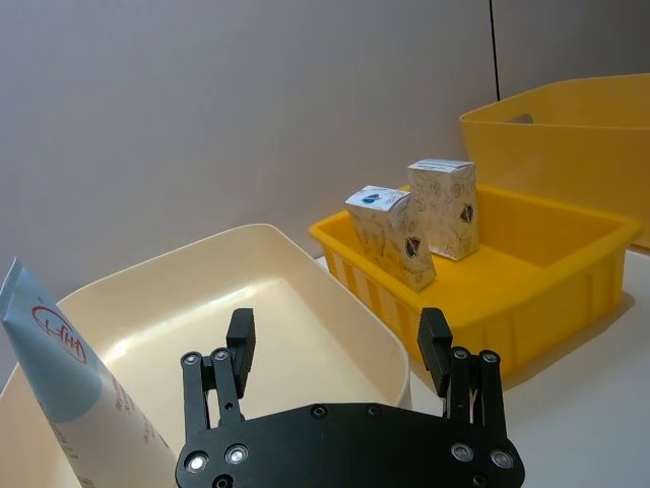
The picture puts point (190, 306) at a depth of 46.8 centimeters.
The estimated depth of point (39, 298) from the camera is 20.6 centimeters.
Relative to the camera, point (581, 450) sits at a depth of 22.5 centimeters.
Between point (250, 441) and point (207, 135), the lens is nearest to point (250, 441).
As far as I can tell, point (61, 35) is 36.0 centimeters from the camera.
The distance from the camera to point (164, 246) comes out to 45.5 centimeters.
